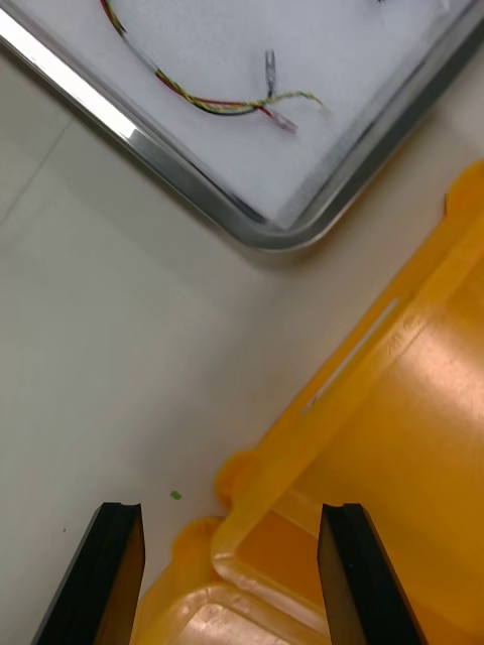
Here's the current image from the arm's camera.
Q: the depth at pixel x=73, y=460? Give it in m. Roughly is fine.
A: Approx. 0.26 m.
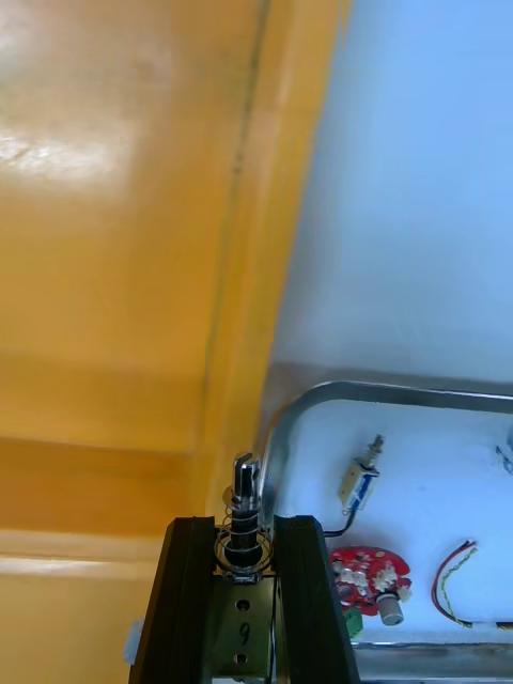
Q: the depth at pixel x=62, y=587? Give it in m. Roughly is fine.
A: Approx. 0.29 m.
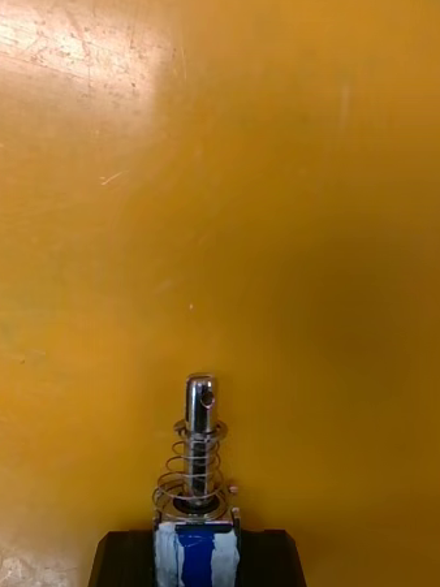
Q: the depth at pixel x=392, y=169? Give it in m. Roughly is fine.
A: Approx. 0.09 m.
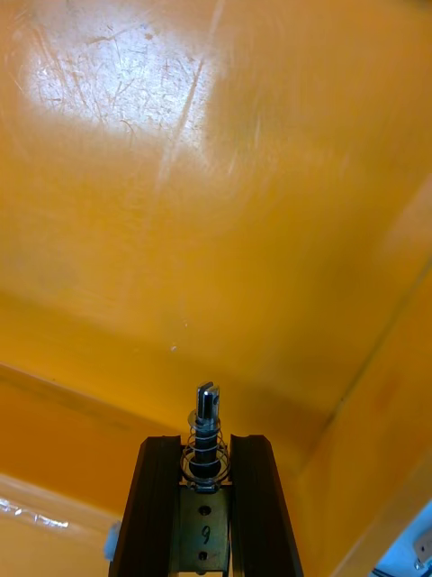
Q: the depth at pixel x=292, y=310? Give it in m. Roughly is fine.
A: Approx. 0.20 m.
